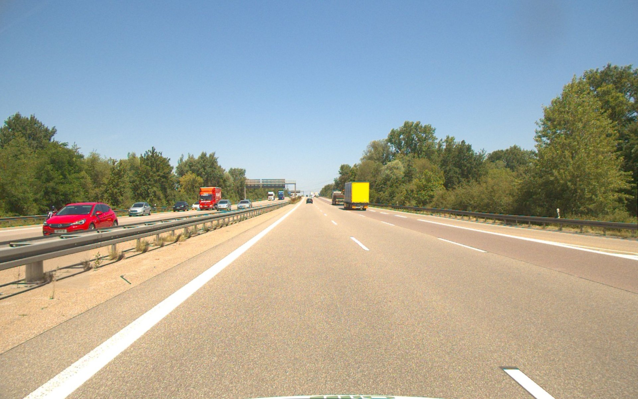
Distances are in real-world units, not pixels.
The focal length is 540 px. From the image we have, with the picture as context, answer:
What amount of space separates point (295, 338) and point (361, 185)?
7240cm

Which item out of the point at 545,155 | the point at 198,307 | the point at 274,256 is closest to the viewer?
the point at 198,307

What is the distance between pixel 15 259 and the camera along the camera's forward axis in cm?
836

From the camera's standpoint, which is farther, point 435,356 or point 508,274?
point 508,274

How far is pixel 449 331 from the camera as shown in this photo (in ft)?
21.1

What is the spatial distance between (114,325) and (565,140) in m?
37.1

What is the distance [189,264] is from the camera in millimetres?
12703

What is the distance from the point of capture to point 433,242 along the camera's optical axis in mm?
20381

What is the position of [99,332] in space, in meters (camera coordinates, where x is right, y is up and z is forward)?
(-2.56, -1.48, 6.11)

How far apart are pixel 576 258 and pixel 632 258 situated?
1.75 meters

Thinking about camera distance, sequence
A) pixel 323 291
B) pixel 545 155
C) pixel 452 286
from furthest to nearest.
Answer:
pixel 545 155 > pixel 452 286 > pixel 323 291

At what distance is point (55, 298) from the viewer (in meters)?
8.23

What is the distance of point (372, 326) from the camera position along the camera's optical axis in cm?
662

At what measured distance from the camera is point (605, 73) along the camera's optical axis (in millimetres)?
79671

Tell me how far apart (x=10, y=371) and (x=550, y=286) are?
873cm

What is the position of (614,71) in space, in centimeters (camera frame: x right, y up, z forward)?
(4323, 1775, 7995)

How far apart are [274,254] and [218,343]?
30.3 ft

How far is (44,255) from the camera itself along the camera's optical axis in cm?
922

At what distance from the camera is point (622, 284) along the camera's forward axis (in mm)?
10227

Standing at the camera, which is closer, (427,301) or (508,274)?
(427,301)

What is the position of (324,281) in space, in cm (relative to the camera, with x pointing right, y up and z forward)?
(0, -154, 1017)

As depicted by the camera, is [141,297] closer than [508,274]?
Yes

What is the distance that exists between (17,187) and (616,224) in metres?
51.9
